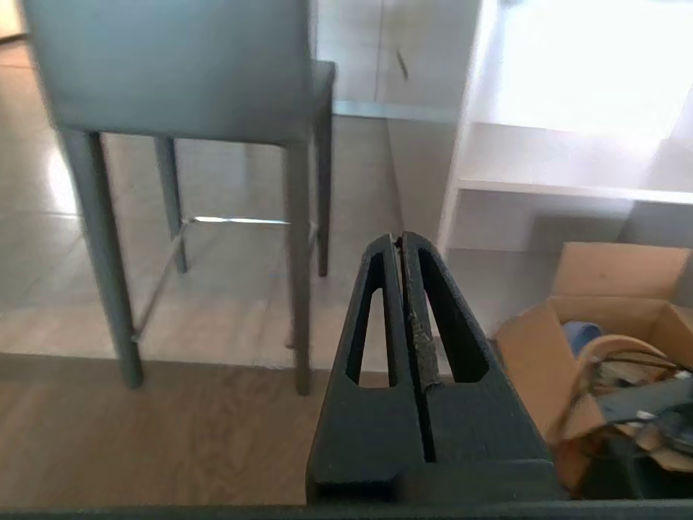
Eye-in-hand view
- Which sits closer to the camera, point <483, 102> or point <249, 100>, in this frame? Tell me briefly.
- point <249, 100>
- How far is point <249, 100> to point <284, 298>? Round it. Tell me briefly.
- Estimated: 66 centimetres.
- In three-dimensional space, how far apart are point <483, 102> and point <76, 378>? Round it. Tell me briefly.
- Roughly 107 centimetres.
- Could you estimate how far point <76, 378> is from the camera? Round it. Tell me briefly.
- Looks like 98 centimetres.
